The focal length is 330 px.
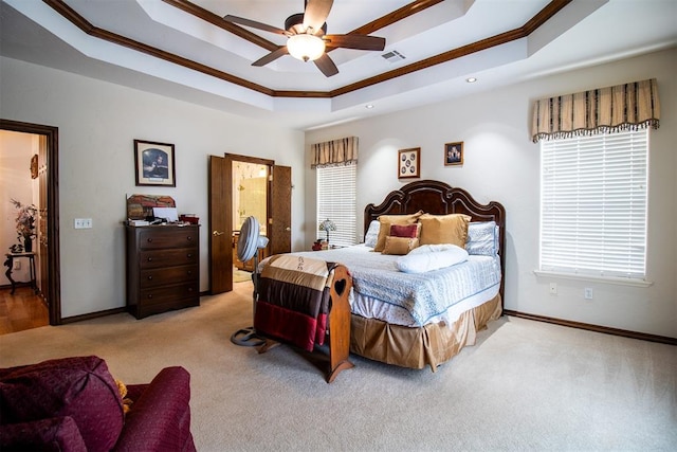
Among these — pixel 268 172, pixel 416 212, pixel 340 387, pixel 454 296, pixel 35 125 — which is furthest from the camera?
pixel 268 172

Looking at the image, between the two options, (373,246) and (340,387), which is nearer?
(340,387)

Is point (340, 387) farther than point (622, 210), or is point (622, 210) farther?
point (622, 210)

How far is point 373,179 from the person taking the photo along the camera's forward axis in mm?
5297

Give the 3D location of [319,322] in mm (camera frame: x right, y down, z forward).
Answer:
(-138, 716, 2479)

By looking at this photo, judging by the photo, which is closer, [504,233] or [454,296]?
[454,296]

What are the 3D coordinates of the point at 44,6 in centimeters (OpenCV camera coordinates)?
(-243, -182, 276)

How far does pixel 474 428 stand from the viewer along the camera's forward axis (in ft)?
6.40

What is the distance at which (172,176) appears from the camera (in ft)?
14.9

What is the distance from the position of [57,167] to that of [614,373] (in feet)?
18.3

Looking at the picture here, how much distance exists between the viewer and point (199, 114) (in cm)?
480

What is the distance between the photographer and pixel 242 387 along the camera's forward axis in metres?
2.40

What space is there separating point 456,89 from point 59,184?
4.69 meters

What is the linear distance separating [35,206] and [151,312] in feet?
10.4

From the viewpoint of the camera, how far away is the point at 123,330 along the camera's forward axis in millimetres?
3520

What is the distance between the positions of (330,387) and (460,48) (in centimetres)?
354

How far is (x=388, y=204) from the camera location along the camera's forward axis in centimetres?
502

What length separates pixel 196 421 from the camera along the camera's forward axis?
2.01 metres

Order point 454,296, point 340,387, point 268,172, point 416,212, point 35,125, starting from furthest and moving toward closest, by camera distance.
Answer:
point 268,172, point 416,212, point 35,125, point 454,296, point 340,387

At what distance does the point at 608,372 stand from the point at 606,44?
9.22 ft

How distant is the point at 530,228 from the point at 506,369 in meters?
1.87

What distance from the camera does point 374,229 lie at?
15.7ft

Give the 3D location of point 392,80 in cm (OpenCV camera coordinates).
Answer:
(70, -187, 429)
